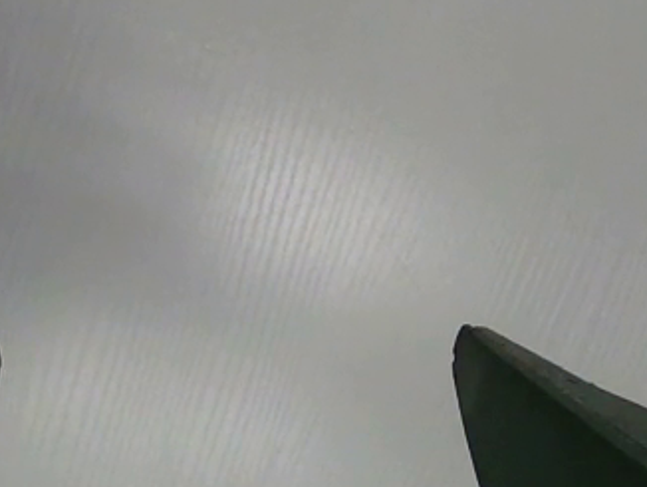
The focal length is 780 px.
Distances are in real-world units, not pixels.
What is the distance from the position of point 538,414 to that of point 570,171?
0.755 ft

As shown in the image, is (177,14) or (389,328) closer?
(177,14)

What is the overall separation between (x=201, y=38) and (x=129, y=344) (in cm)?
11.5

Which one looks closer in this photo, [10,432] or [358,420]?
[10,432]

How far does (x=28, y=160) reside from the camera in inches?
10.31

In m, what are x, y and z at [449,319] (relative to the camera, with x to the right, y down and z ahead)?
(0.049, 0.031, 0.323)

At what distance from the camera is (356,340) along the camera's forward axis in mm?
312

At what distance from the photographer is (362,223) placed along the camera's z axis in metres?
0.304

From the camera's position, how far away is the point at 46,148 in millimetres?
263

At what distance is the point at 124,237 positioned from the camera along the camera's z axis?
277 mm

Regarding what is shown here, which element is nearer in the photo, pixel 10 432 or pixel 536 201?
pixel 10 432

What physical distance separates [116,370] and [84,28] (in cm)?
12.4

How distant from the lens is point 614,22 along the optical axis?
320 millimetres

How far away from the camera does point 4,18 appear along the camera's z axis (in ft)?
0.824

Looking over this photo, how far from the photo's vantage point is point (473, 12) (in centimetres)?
30.1

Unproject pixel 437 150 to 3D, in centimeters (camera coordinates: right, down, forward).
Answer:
(4.2, -3.5, 30.7)

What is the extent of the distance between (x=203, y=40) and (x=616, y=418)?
21.1 cm

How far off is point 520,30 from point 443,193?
6.8cm

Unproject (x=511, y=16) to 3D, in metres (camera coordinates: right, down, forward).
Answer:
(0.070, -0.085, 0.306)

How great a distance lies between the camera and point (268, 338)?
0.989 feet

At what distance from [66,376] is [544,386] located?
211 millimetres
